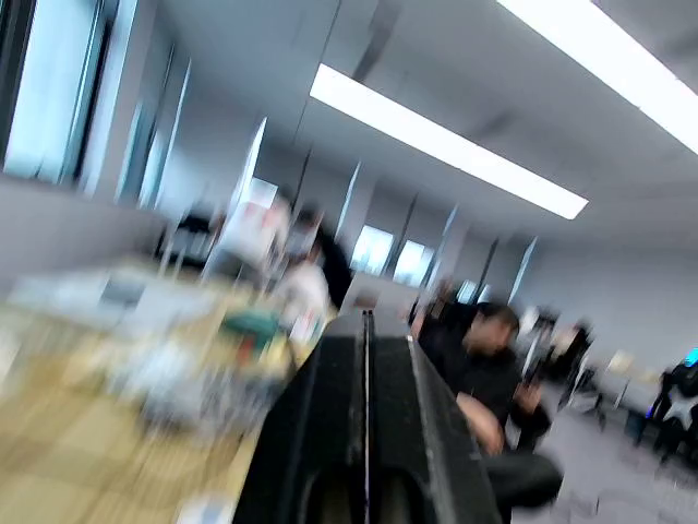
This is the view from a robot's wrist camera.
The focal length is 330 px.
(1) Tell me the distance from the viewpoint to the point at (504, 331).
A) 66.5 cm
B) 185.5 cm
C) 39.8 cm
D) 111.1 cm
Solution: D) 111.1 cm
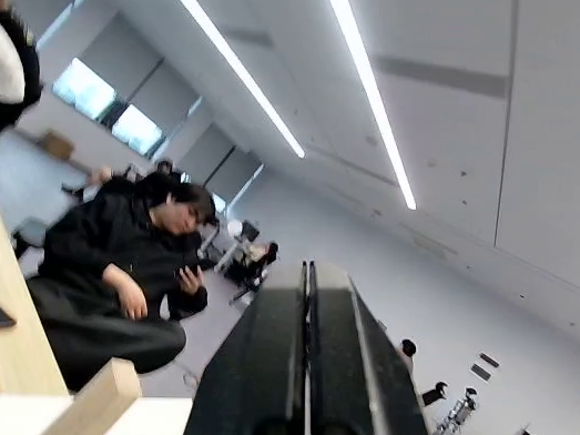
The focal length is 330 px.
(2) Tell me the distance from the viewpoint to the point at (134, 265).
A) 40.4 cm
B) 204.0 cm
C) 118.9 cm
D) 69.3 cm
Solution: C) 118.9 cm
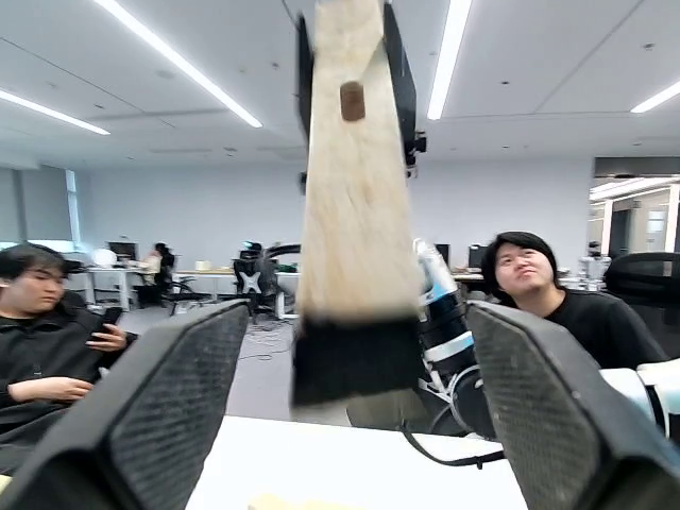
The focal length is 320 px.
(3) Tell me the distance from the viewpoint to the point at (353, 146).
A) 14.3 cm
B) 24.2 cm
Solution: A) 14.3 cm
